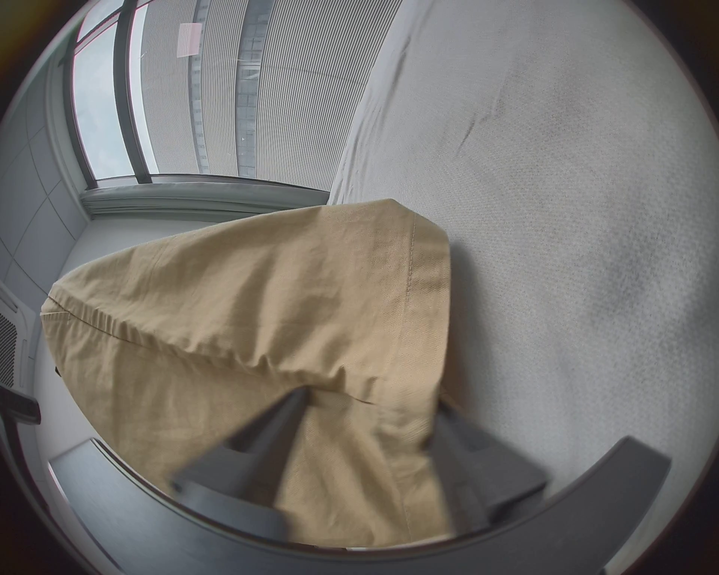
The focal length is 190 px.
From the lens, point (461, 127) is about 9.8 cm away.
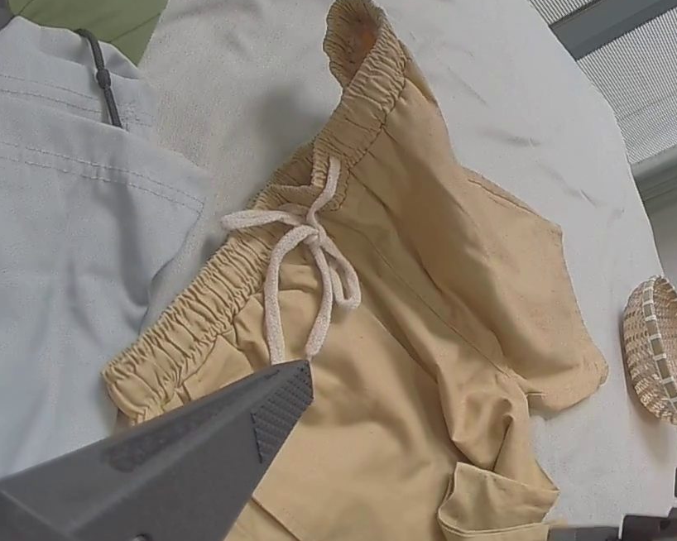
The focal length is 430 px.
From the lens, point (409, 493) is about 28.7 cm away.
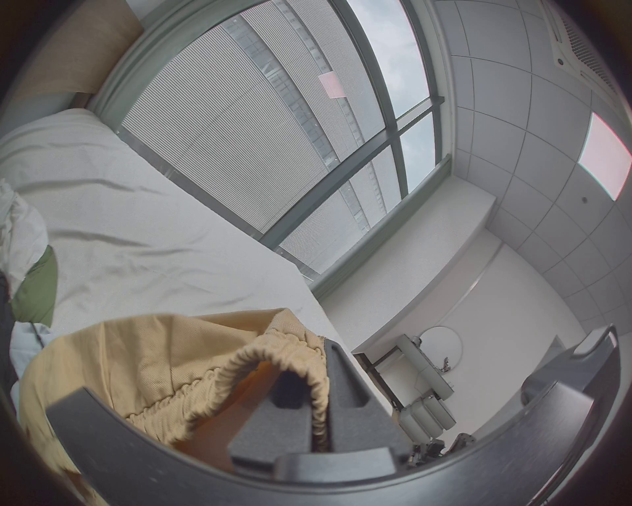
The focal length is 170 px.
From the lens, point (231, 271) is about 68.4 cm away.
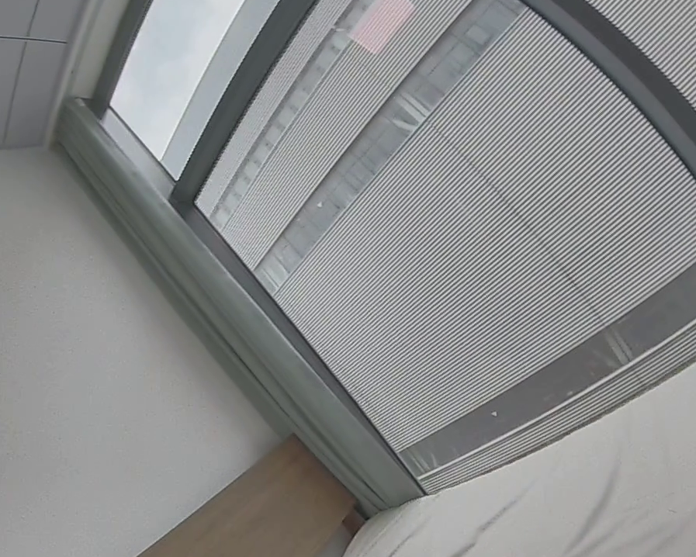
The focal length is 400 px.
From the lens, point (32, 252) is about 138.0 cm away.
